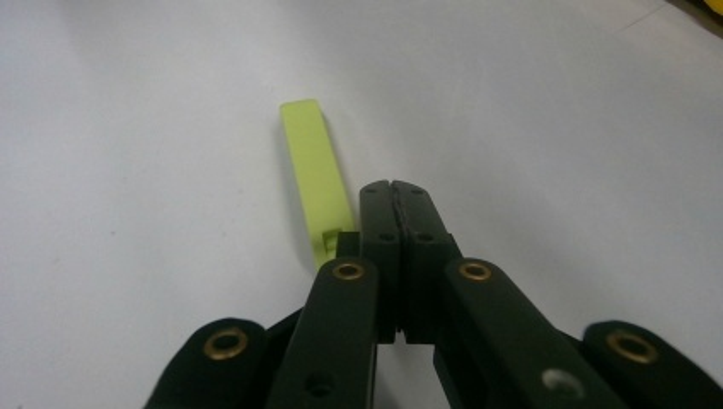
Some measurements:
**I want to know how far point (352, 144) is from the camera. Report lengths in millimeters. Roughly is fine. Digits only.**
131

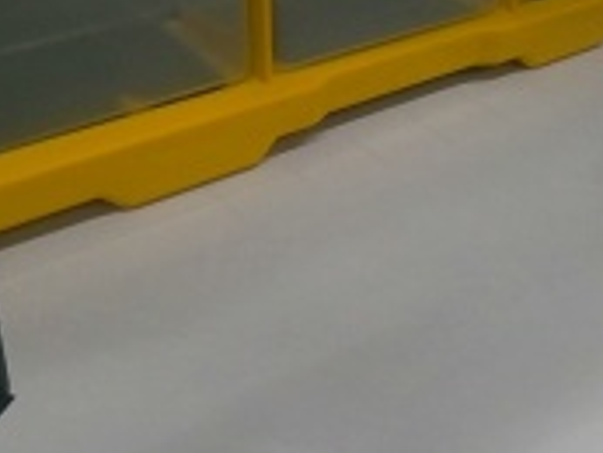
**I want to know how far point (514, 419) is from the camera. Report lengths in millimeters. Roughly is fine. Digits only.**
181

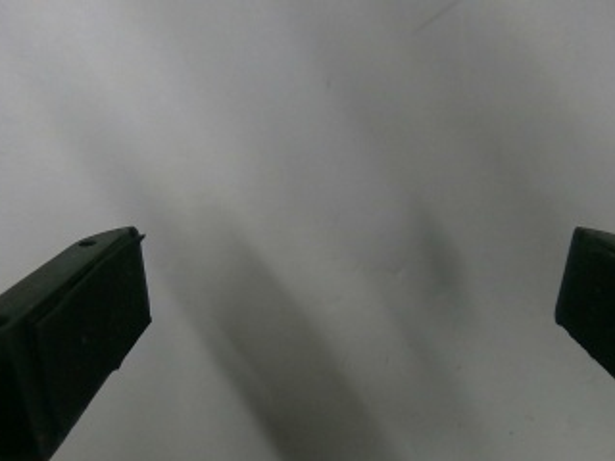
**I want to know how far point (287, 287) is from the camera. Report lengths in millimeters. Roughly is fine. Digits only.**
121

